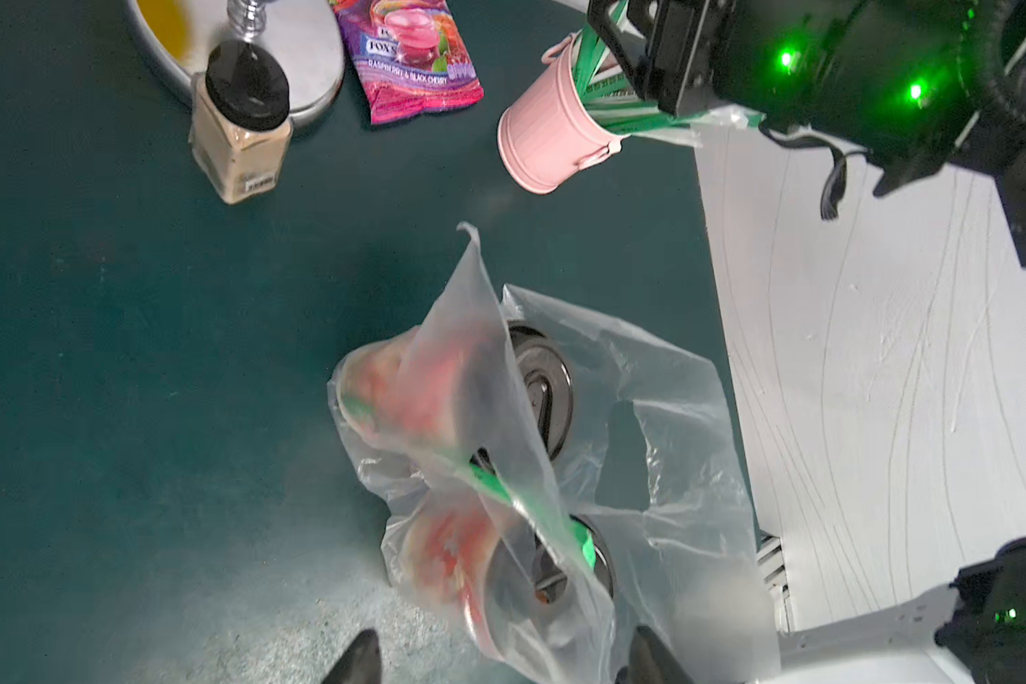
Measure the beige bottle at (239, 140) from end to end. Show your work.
Real size ≈ 9.7 cm
Edge pixels: (234, 202), (248, 42)
Apparent size = √((248 - 234)² + (202 - 42)²) = 161 px
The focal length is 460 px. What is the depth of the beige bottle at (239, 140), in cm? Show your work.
Distance from the camera = focal length × real size / apparent size = 460 × 9.7 / 161 = 27.7 cm
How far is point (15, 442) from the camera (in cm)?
26.7
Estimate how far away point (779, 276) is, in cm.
66.0
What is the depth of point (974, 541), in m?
0.538
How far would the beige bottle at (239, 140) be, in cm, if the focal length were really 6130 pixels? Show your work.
Distance from the camera = focal length × real size / apparent size = 6130 × 9.7 / 161 = 369.3 cm
